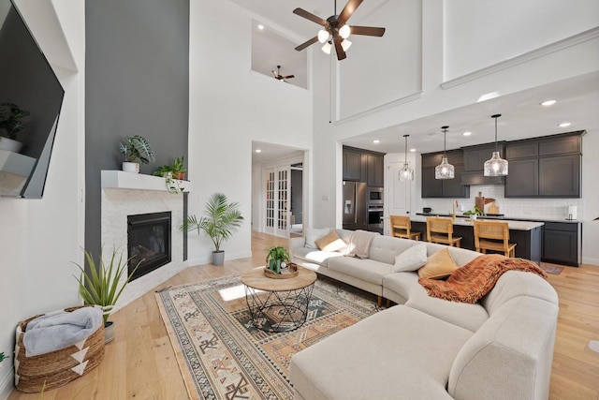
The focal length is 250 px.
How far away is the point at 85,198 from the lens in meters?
2.50

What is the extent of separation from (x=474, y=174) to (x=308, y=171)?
396 centimetres

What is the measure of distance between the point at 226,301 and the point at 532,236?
455 centimetres

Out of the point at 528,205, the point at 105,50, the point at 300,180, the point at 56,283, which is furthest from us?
the point at 300,180

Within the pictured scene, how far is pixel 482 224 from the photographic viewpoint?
12.1 ft

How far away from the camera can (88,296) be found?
2160 millimetres

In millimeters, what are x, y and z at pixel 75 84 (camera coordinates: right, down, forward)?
(-2087, -1072, 2287)

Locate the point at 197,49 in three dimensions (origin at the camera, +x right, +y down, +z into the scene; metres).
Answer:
(-1.89, -2.81, 4.58)

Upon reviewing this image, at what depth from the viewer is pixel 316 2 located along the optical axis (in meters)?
4.65

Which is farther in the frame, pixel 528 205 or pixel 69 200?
pixel 528 205

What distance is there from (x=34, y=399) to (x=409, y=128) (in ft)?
17.4

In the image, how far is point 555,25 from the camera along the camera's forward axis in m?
2.71

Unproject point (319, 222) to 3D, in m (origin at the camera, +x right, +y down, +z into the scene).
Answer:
(0.49, 0.55, 6.01)

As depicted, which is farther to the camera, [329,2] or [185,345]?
[329,2]

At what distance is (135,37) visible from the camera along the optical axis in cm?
321

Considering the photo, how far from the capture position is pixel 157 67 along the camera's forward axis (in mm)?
3650

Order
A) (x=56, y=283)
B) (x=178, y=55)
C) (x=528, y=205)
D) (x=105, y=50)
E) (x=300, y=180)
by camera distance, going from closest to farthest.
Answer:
(x=56, y=283) < (x=105, y=50) < (x=178, y=55) < (x=528, y=205) < (x=300, y=180)

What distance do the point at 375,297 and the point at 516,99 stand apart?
3.07m

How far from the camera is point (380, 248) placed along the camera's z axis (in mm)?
3475

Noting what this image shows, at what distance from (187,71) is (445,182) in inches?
257

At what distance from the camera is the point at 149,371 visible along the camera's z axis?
1.85 m

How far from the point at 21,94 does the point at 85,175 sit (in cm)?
144

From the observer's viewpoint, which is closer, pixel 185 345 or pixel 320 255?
pixel 185 345
